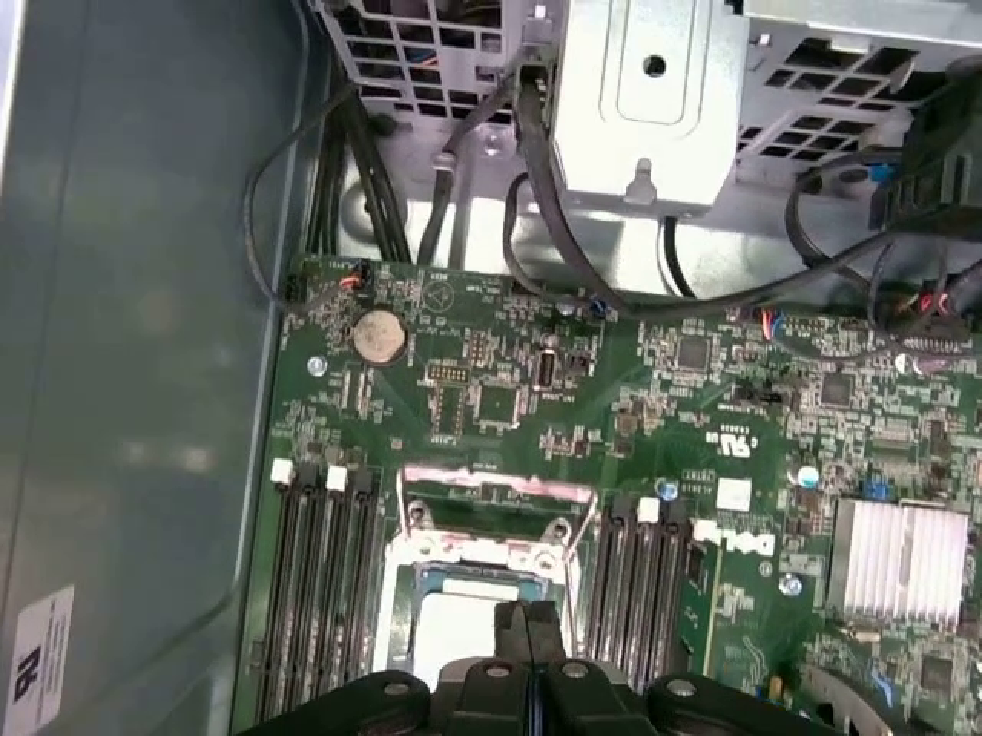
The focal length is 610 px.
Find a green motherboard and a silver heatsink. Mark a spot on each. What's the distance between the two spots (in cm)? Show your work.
Green motherboard: pixel (708, 491), depth ≈ 23.9 cm
Silver heatsink: pixel (898, 555), depth ≈ 22.8 cm
Offset in the image plane ≈ 7.2 cm
Depth offset = 23.9 - 22.8 = 1.1 cm
Total distance = √(offset in the image plane² + depth offset²) = √(7.2² + 1.1²) = 7.3 cm
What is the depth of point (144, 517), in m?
0.165
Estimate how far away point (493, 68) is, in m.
0.206
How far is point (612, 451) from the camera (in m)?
0.240
